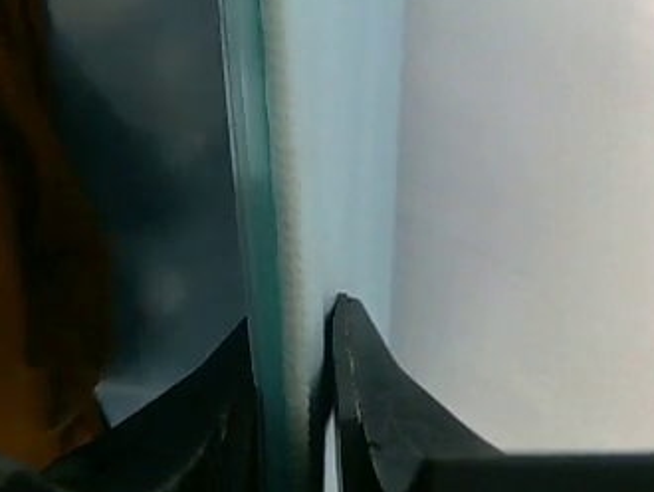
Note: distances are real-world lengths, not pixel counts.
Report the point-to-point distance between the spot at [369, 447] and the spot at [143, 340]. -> approximately 18 cm
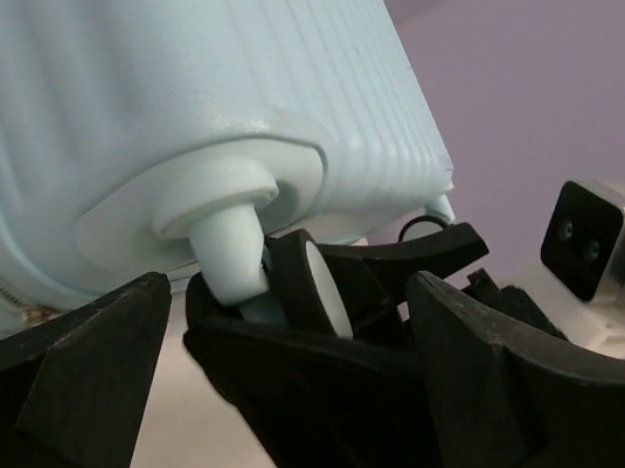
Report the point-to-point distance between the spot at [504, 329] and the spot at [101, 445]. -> approximately 9 cm
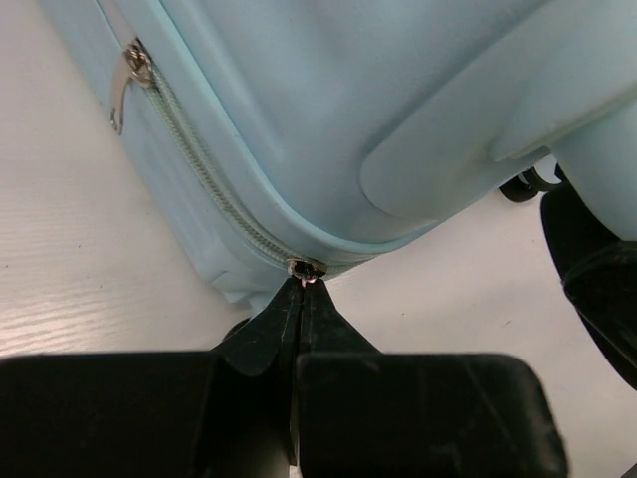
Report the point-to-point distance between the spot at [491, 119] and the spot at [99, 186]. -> approximately 23 cm
